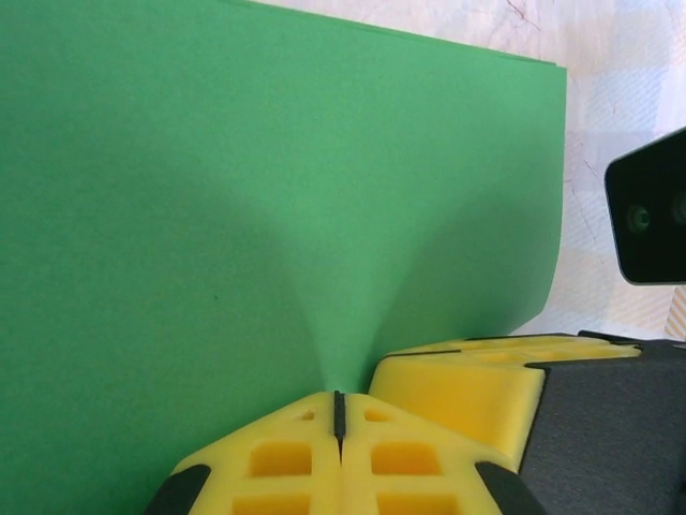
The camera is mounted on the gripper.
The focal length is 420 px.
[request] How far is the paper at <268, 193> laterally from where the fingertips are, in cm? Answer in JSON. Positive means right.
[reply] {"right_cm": -1.3}
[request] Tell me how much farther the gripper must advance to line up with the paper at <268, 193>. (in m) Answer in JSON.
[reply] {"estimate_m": 0.008}
